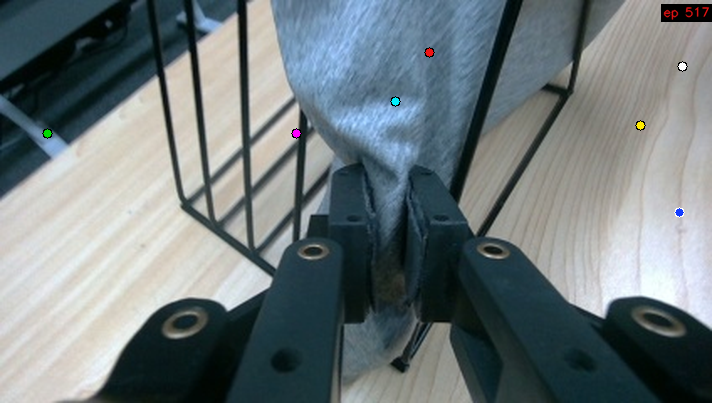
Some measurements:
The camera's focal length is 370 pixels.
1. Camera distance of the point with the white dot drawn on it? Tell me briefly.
I'd say 0.225 m.
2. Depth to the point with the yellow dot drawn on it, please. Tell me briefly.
Estimated at 0.207 m.
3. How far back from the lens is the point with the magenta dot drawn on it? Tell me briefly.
Roughly 0.245 m from the viewpoint.
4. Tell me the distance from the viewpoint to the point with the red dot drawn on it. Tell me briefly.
0.109 m.
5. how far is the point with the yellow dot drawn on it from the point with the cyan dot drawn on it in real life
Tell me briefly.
~0.188 m
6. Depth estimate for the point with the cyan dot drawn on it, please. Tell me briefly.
The point with the cyan dot drawn on it sits about 0.098 m away.
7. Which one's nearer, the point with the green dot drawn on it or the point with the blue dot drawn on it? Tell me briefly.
That's the point with the blue dot drawn on it.
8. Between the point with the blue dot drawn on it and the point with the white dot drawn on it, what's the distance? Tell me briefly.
That's roughly 0.111 m.
